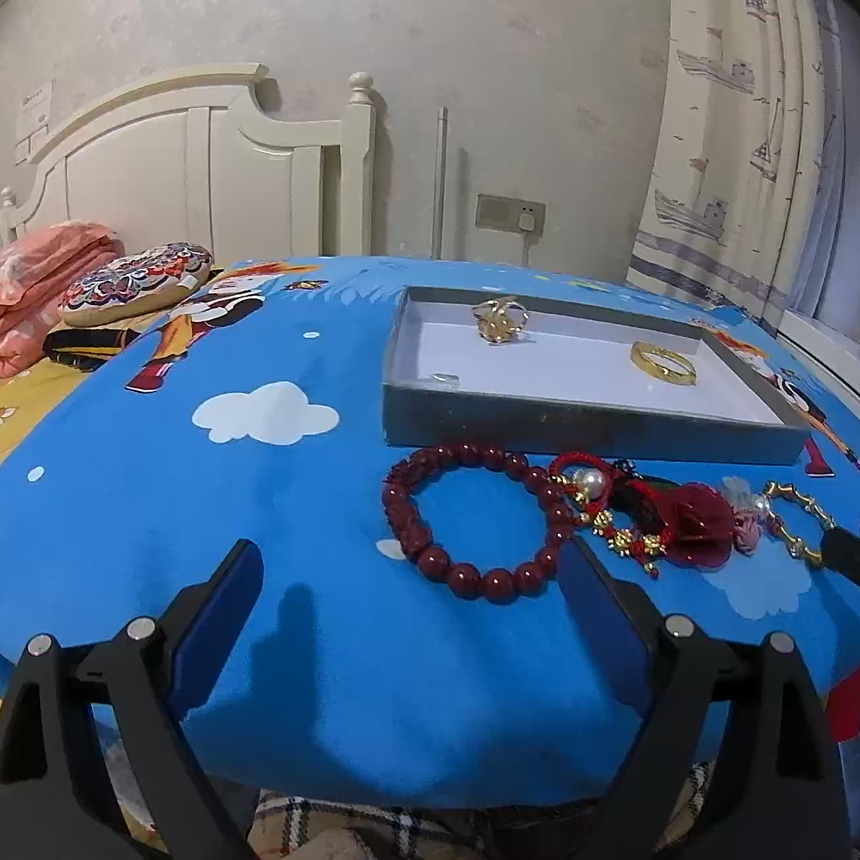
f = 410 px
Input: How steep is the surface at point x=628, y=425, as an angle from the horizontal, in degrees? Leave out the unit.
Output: 89
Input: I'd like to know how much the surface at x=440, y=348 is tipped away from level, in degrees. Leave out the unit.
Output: 1
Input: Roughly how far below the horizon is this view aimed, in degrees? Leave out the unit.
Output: 35
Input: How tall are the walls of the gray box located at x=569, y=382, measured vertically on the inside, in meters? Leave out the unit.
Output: 0.03
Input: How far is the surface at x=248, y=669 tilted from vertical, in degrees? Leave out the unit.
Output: 90
